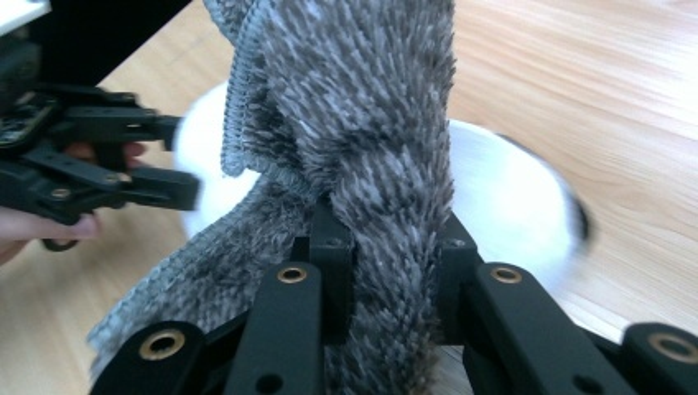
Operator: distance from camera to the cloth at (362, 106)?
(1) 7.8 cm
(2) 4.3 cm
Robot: 1
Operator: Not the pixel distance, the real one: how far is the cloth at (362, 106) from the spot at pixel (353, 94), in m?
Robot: 0.003 m
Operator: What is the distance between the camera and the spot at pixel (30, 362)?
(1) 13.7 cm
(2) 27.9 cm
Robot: 2
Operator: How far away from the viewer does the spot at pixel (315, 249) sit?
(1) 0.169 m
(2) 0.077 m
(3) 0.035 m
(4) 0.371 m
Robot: 2
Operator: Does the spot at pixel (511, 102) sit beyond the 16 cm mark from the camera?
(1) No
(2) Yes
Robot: 2
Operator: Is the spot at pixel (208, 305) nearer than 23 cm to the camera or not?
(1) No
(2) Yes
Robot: 2
